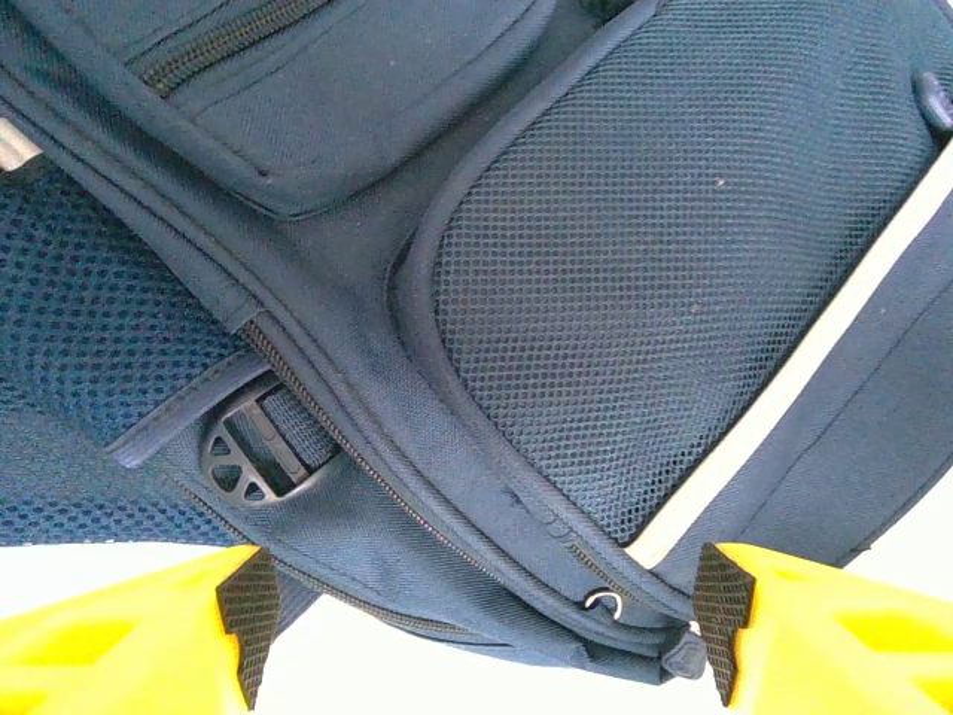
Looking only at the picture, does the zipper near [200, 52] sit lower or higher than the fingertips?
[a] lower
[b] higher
b
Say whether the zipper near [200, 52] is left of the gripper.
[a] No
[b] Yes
b
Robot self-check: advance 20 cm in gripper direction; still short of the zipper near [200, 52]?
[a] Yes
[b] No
b
